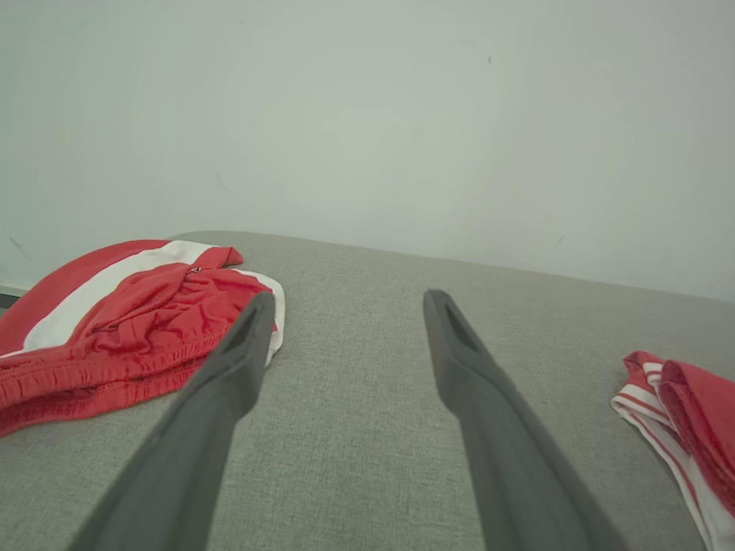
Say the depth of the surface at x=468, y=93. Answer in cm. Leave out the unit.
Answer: 55.2
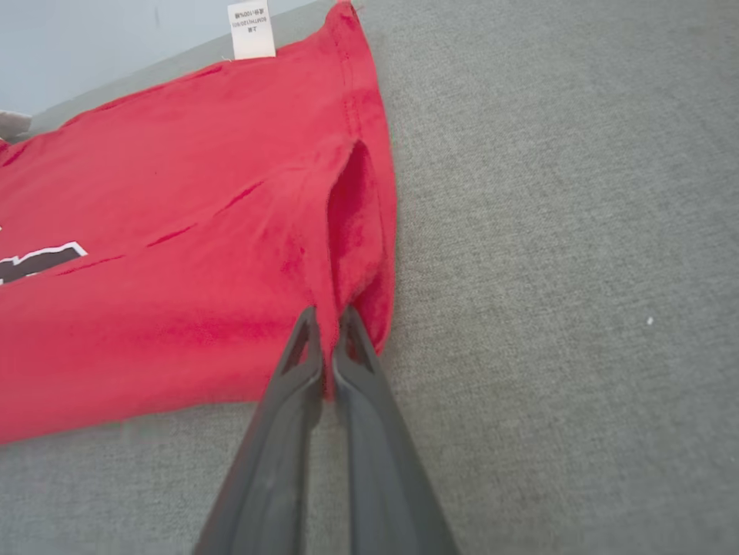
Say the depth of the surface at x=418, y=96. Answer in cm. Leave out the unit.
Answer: 18.9
